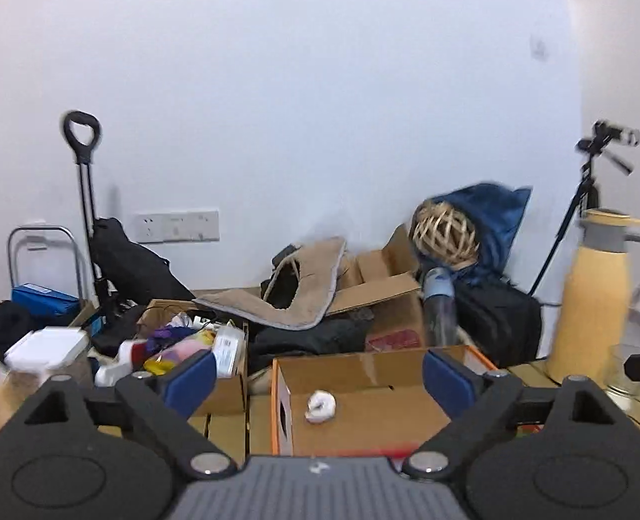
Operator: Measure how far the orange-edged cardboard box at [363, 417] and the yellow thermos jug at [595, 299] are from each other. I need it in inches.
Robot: 16.7
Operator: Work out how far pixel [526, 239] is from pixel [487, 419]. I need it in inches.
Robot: 54.1
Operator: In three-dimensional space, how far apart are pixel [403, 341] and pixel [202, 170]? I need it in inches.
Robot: 28.4
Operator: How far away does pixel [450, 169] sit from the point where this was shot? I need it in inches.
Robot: 44.6
